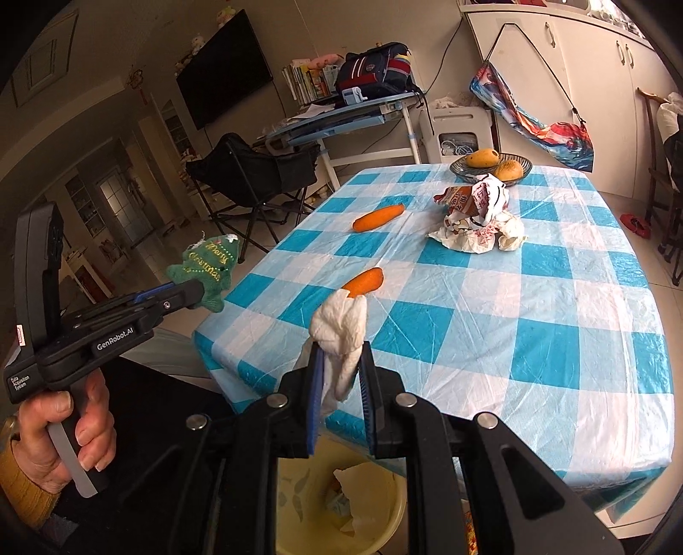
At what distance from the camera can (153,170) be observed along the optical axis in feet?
10.54

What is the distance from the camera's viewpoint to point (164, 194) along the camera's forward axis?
11.596ft

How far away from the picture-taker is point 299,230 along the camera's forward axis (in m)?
0.41

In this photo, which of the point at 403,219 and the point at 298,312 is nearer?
the point at 298,312

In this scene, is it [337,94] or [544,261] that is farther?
[337,94]

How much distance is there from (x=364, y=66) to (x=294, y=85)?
1.988 ft

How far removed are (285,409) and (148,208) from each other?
17.330 feet

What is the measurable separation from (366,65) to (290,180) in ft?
2.06

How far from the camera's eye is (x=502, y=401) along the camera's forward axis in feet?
0.42

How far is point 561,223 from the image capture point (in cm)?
22.5

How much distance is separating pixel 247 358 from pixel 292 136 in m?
1.35

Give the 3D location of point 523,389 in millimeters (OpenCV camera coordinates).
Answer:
(115, 65, 128)

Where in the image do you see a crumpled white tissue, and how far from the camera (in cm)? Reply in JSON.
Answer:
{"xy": [339, 328], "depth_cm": 10.8}

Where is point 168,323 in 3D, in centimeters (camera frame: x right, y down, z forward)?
(-105.6, 22.6, 134.3)

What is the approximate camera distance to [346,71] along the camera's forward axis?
2.900 feet

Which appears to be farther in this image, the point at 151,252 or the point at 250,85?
the point at 151,252

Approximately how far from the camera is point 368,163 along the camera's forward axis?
5.142 feet

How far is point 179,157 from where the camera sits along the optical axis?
8.439 ft
